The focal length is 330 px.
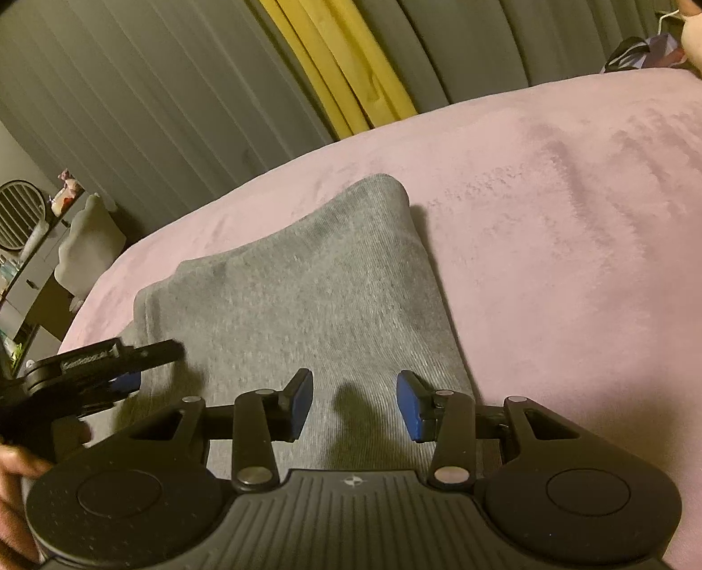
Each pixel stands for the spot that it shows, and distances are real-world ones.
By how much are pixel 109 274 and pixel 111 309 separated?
0.259 m

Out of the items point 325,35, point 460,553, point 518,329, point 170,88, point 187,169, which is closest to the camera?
point 460,553

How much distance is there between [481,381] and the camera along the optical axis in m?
0.147

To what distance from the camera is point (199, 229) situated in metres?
0.580

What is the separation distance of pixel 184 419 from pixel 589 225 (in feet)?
0.708

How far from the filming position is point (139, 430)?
6.8 centimetres

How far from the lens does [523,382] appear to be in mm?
134

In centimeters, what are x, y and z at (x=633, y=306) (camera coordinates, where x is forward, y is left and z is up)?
(12.0, -13.7, -0.8)

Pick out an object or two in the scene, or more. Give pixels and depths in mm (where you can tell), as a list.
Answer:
- yellow strip (340, 63): 843 mm
- pants (304, 287)

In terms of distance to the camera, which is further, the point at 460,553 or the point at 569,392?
the point at 569,392

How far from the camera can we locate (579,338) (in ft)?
0.423

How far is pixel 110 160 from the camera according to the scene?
1421 millimetres

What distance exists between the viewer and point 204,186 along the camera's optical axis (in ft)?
4.948

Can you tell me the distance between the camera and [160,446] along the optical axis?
59 millimetres

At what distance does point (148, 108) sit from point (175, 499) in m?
1.679

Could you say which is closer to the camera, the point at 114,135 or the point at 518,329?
the point at 518,329

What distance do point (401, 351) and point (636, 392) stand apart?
11.4 cm

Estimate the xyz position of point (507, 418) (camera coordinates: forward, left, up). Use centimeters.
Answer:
(7.9, -4.3, -3.6)
